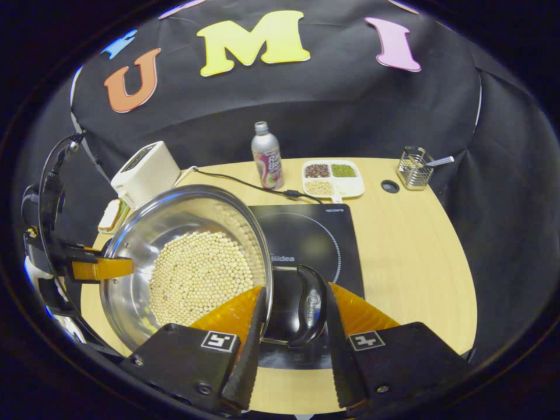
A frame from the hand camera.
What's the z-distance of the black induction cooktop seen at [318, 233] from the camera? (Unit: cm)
32.8 cm
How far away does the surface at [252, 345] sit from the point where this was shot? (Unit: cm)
6.6 cm
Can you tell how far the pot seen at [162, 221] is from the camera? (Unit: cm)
23.9 cm
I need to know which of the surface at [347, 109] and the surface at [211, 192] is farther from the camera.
the surface at [347, 109]
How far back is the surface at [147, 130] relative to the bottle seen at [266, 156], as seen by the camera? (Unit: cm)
13.6 cm
